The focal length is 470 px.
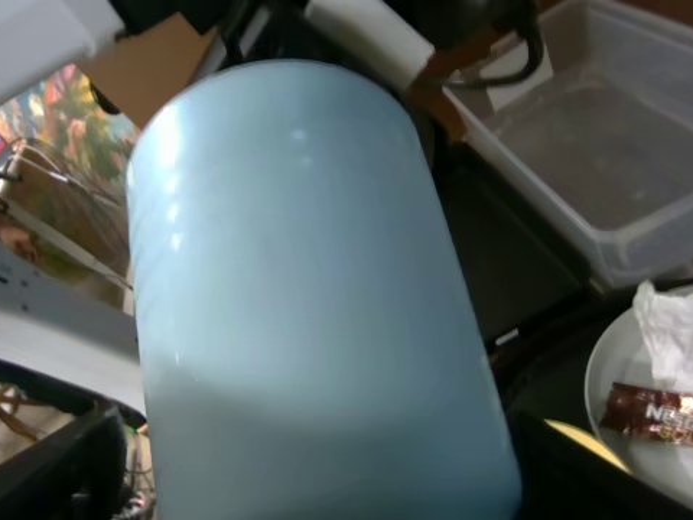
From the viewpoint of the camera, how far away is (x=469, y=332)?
0.283ft

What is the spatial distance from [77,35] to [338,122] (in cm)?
17.1

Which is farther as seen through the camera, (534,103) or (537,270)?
(534,103)

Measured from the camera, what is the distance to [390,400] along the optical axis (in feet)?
0.23

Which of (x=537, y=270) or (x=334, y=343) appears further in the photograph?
(x=537, y=270)

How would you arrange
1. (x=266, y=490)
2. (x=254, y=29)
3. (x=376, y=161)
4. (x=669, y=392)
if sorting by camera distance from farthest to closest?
(x=669, y=392)
(x=254, y=29)
(x=376, y=161)
(x=266, y=490)

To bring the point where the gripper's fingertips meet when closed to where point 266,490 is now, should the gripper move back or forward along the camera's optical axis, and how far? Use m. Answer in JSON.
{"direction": "back", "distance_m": 0.028}

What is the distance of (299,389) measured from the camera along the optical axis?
69 mm

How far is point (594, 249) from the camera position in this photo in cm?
39.7

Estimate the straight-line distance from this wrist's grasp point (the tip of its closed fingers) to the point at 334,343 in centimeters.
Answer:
3.2

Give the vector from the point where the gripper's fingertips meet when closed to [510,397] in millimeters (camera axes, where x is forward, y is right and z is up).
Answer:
(336, 153, -89)

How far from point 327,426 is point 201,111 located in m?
0.06

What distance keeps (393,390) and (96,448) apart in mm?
53

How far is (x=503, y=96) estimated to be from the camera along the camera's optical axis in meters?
0.61

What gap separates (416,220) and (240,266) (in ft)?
0.11

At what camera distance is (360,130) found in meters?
0.09

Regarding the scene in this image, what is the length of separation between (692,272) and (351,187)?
450 millimetres

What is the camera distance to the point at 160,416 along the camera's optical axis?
0.08m

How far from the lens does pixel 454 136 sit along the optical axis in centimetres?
67.4

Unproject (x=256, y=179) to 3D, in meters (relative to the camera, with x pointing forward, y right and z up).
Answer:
(0.079, -0.015, 0.014)

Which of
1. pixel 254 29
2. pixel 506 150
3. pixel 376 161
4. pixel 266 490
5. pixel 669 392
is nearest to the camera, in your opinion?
pixel 266 490

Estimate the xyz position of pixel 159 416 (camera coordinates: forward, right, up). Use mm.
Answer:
(77, -32, -26)

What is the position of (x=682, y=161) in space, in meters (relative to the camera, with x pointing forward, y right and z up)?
(0.489, 0.332, 0.098)

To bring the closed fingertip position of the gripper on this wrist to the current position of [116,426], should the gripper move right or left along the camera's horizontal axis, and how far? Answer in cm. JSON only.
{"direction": "left", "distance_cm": 3.7}

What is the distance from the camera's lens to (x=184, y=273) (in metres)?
0.08

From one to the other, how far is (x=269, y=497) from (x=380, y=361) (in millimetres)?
25
